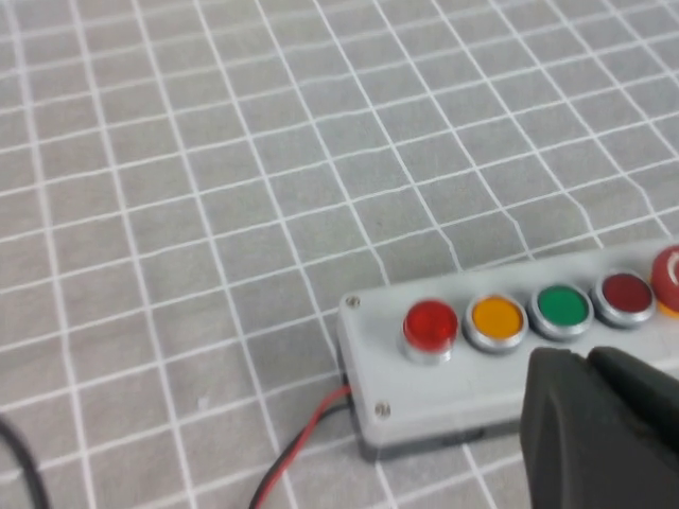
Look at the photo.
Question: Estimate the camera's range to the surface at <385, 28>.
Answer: 53.3 centimeters or so.

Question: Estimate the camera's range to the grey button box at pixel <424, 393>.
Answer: 29.2 centimeters, roughly.

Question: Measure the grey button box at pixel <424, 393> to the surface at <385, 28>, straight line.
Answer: About 35.0 centimeters, straight-line.

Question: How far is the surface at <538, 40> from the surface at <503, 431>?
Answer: It's about 33.8 centimeters.

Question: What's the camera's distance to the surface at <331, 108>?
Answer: 48.3 centimeters from the camera.

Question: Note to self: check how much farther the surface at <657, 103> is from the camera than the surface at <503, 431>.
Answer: Roughly 15.1 centimeters.

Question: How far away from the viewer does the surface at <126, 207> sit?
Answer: That's 43.0 centimeters.

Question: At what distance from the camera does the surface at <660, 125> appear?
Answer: I'd estimate 47.6 centimeters.

